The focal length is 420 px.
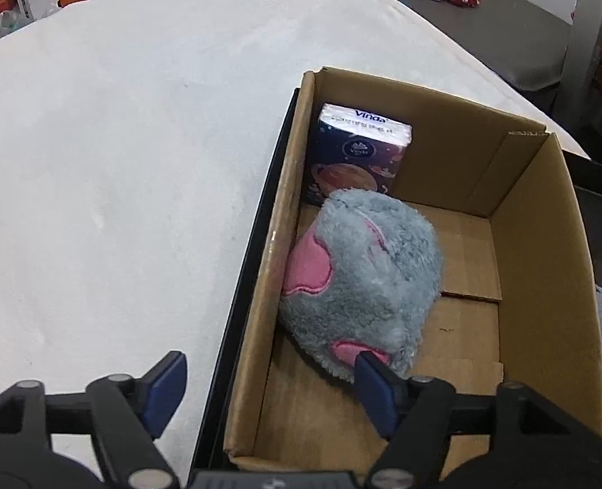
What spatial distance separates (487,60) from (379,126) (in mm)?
371

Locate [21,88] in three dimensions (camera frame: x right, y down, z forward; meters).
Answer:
(-0.307, -0.180, 0.360)

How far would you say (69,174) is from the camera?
11.59 inches

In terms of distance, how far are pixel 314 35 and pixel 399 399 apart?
42.1 cm

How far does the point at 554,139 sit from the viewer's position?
0.209 meters

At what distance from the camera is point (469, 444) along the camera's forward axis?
19.3cm

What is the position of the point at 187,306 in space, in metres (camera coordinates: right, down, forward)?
(-0.069, 0.038, 0.243)

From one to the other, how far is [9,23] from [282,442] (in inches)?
56.81

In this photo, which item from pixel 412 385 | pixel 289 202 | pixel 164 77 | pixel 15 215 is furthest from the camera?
pixel 164 77

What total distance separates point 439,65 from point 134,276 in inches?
14.58

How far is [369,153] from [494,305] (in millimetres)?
131

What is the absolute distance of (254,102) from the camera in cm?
35.1

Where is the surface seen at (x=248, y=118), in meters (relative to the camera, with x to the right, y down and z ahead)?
(-0.043, -0.108, 0.339)

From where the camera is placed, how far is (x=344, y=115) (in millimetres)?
223

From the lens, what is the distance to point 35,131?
0.322 metres

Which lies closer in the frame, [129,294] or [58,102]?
[129,294]

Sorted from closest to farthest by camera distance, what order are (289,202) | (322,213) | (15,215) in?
(289,202), (322,213), (15,215)

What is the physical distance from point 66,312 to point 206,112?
204 millimetres

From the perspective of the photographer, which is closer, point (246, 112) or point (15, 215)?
point (15, 215)

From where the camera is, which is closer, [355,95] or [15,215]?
[355,95]

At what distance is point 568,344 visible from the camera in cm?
16.9

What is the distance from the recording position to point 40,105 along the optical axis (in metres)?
0.342

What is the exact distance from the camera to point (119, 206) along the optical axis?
28.0 centimetres
